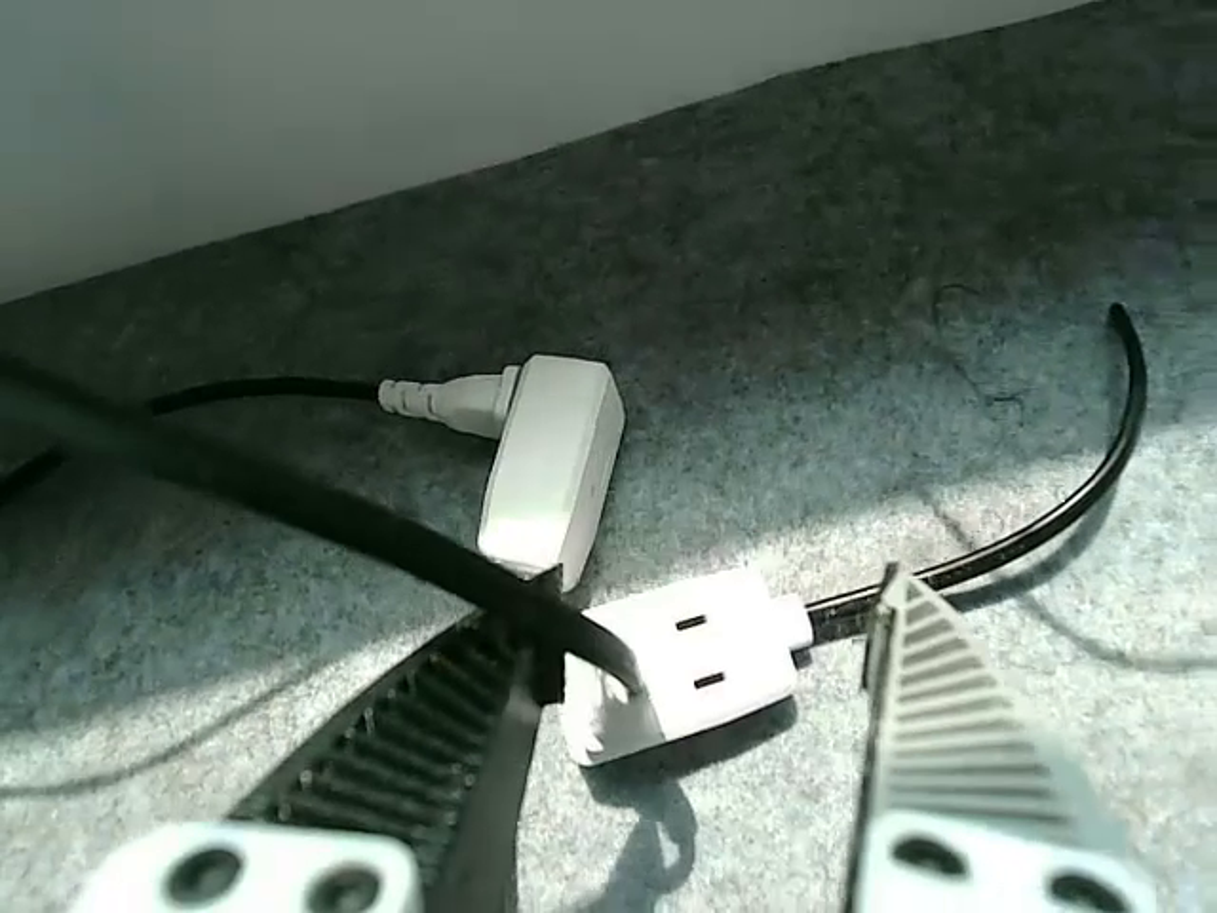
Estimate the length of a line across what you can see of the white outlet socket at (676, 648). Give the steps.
Real span ≈ 3.1 cm
Opposite edges: (658, 588), (703, 731)
Apparent span = √((703 − 658)² + (731 − 588)²) = 150 px
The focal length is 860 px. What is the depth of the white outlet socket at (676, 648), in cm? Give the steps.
Distance = focal length × real span ÷ apparent span = 860 × 3.1 ÷ 150 = 17.8 cm
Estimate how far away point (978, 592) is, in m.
0.193
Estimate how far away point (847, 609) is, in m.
0.193
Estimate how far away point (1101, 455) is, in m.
0.201
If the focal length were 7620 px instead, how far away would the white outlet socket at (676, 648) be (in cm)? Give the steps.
Distance = focal length × real span ÷ apparent span = 7620 × 3.1 ÷ 150 = 157.5 cm
